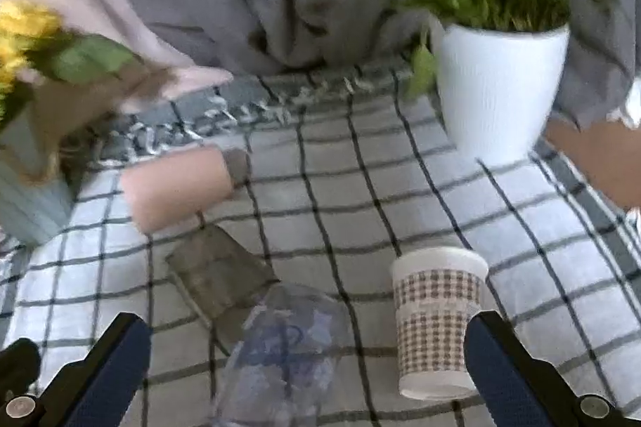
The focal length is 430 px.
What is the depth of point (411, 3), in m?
0.33
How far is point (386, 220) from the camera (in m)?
0.40
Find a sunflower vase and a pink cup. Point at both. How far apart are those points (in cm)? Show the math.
Sunflower vase: at (20, 194), depth ≈ 40.9 cm
Pink cup: at (181, 190), depth ≈ 43.0 cm
Difference in the image plane ≈ 19.2 cm
Depth difference = 43.0 − 40.9 = 2.1 cm
Straight-line distance = √(difference in the image plane² + depth difference²) = √(19.2² + 2.1²) = 19.3 cm
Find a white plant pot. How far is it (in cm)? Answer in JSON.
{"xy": [501, 95], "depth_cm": 36.0}
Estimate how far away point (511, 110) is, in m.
0.37
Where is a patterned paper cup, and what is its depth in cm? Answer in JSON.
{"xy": [438, 324], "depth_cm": 25.7}
